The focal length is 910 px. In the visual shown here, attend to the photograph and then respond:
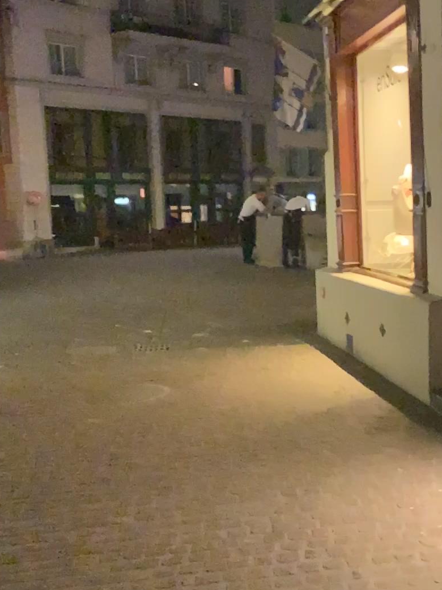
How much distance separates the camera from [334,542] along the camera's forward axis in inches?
148

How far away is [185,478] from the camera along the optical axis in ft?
15.8

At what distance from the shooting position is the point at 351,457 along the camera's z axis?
16.1 ft

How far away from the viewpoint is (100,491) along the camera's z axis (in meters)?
4.75
